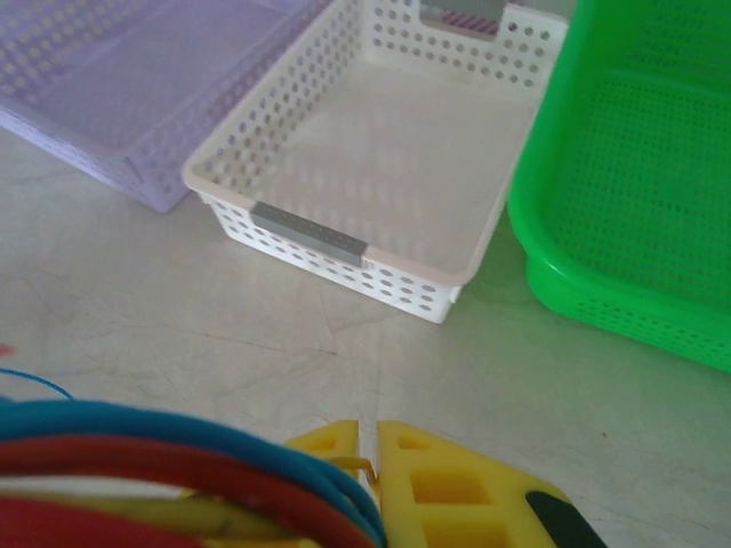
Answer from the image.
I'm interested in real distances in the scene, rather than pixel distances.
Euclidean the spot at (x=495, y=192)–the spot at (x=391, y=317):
14.9 cm.
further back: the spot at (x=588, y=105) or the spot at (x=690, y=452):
The spot at (x=588, y=105).
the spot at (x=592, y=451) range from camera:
28.6 cm.
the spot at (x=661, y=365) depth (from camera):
31.3 cm.
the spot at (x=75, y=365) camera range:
32.4 cm.
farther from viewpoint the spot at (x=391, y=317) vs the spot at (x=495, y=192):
The spot at (x=495, y=192).
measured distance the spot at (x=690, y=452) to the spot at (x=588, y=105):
31.9 cm.
